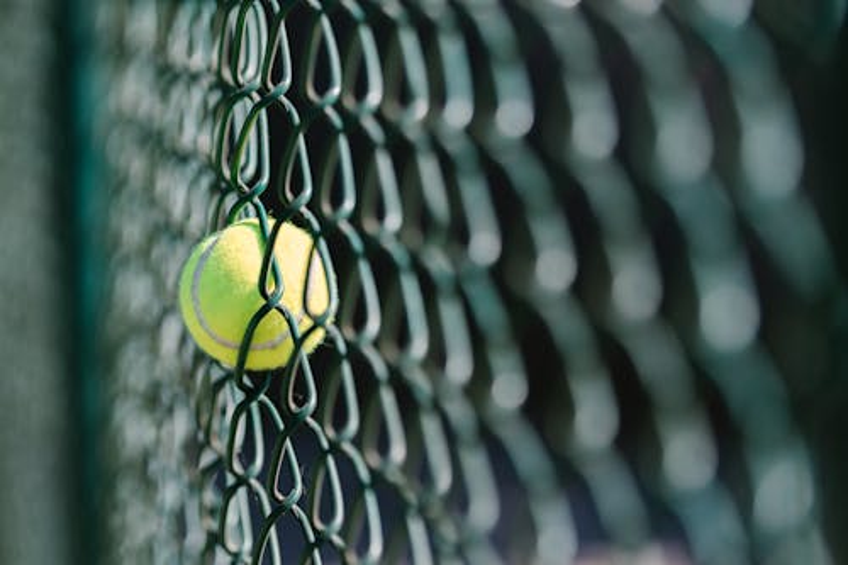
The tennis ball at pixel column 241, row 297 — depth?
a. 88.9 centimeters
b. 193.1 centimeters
a. 88.9 centimeters
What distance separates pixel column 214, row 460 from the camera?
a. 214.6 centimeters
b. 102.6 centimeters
b. 102.6 centimeters
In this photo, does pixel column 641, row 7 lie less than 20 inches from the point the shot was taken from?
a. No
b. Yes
a. No
